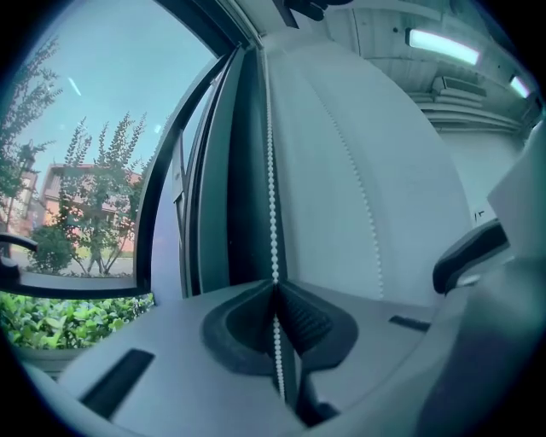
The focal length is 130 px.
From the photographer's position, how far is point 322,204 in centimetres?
13.5

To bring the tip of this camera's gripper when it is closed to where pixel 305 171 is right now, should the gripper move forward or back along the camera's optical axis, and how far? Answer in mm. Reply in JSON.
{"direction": "forward", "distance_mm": 39}

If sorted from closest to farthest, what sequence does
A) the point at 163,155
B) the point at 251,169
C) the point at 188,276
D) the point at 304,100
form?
the point at 188,276
the point at 251,169
the point at 304,100
the point at 163,155

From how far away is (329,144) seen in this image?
0.140 metres

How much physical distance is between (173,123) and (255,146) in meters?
0.231

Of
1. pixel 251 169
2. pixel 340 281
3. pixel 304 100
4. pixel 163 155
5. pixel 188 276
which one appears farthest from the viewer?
pixel 163 155

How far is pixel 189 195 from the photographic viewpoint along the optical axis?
105 millimetres

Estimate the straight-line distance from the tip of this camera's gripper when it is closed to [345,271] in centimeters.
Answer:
6.4

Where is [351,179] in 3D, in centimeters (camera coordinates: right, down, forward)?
(8.4, -4.1, 12.4)

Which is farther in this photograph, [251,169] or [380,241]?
[251,169]

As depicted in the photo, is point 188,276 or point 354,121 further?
point 354,121

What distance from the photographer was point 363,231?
112 millimetres

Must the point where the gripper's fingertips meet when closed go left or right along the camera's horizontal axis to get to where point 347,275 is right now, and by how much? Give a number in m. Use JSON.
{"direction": "right", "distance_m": 0.066}

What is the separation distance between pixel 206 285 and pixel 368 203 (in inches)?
6.51

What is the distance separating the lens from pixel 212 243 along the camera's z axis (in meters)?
0.100

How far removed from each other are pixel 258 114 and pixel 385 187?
184 mm

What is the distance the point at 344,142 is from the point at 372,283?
163mm

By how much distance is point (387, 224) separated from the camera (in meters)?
0.102

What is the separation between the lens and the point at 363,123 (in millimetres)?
123

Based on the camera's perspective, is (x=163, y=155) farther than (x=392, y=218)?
Yes

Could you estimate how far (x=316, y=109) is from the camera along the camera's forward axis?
0.509ft

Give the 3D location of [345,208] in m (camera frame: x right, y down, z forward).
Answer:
(0.074, -0.009, 0.123)

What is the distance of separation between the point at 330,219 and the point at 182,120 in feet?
1.175

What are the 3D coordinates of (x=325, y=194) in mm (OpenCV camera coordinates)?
(57, -25, 135)

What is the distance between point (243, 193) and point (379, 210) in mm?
142

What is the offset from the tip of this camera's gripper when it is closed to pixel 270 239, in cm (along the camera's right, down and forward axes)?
(-1.1, -3.2, 1.4)

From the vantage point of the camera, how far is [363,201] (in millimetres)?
116
